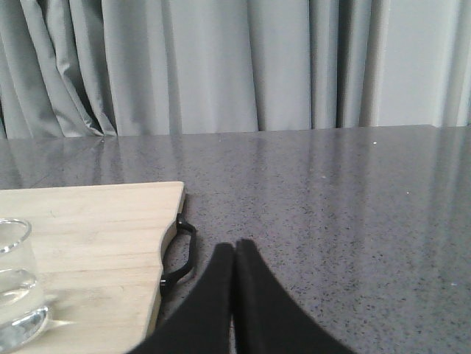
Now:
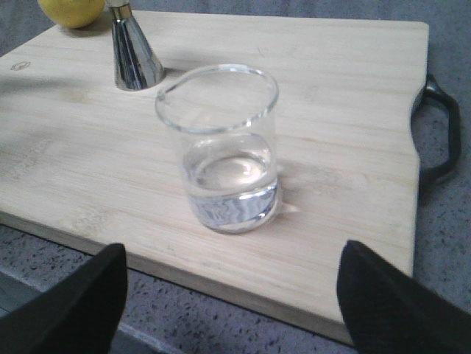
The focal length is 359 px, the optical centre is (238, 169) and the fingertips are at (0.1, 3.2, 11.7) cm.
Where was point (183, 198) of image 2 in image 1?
out of view
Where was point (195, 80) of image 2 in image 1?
out of view
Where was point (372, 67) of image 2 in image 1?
[141, 213]
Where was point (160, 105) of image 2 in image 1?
out of view
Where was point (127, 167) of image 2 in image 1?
out of view
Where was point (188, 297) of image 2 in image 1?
out of view
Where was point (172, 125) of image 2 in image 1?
out of view
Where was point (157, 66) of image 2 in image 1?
out of view
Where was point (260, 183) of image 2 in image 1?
[27, 306]
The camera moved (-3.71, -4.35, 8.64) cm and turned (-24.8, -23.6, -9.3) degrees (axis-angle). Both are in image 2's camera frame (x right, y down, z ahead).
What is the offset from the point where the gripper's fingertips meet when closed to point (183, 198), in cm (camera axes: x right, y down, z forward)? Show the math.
Same point in image 1: out of view, so can't triangulate
Depth ≈ 18.6 cm
Right of the camera = (x - centre x) × depth / focal length = (183 - 238) × 18.6 / 359 = -2.8 cm
Down from the camera = (y - centre y) × depth / focal length = (198 - 169) × 18.6 / 359 = 1.5 cm
From the fingertips = (right, down, depth) - fingertips = (-2.8, 1.5, 18.6) - (0.1, 3.2, 11.7) = (-2.9, -1.7, 6.9) cm
If I closed now, would that point be between the fingertips? no
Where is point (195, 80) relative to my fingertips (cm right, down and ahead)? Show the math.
Same point in image 1: out of view, so can't triangulate
Depth ≈ 15.1 cm
Right of the camera = (x - centre x) × depth / focal length = (195 - 238) × 15.1 / 359 = -1.8 cm
Down from the camera = (y - centre y) × depth / focal length = (80 - 169) × 15.1 / 359 = -3.7 cm
From the fingertips = (right, down, depth) - fingertips = (-1.8, -3.7, 15.1) - (0.1, 3.2, 11.7) = (-1.9, -6.9, 3.4) cm
If I closed now, would that point be between the fingertips? no
